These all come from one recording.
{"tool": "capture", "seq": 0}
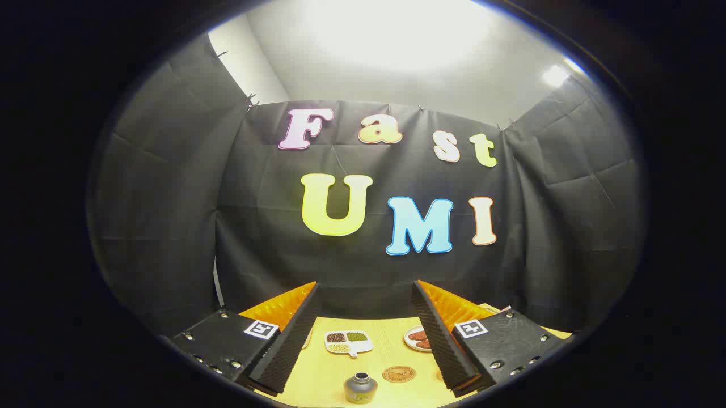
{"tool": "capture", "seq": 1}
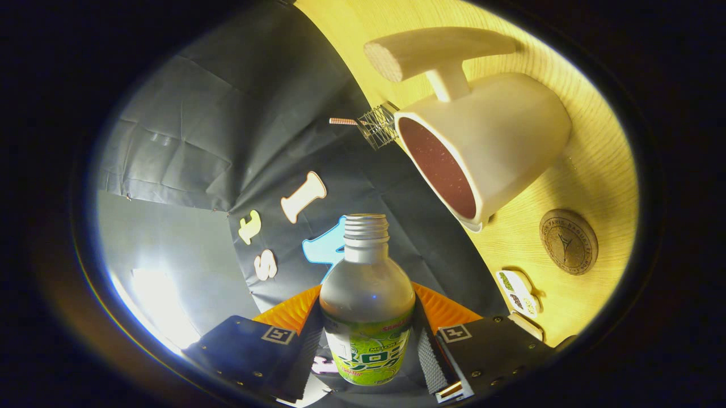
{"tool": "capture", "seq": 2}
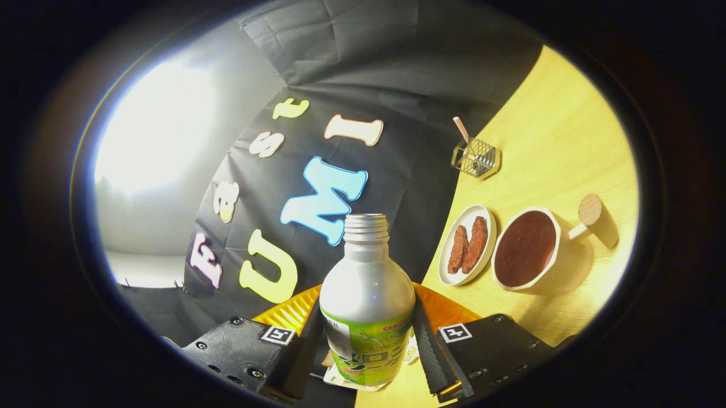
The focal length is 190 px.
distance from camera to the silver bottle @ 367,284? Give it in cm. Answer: 9.6
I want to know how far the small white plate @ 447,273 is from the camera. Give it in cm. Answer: 31.5
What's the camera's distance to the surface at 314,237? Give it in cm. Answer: 64.8
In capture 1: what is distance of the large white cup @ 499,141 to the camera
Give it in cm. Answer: 5.0
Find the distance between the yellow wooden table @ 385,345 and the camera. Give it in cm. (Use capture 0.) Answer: 41.1
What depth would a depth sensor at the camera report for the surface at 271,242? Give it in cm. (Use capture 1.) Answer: 87.8
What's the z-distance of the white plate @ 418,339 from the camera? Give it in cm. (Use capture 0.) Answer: 42.4
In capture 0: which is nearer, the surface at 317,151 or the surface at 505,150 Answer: surface at 317,151
